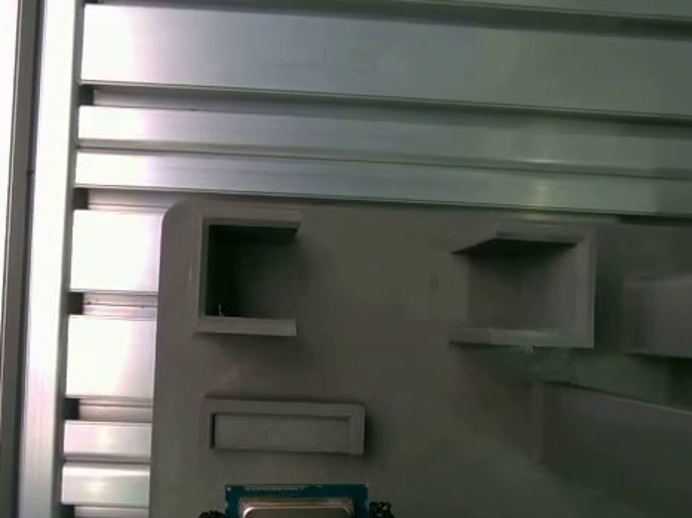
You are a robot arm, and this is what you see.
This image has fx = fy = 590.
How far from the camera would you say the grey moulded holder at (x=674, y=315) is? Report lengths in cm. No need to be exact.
20 cm
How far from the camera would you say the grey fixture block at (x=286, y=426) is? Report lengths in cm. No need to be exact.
21 cm
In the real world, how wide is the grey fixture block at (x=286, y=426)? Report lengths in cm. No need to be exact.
2 cm
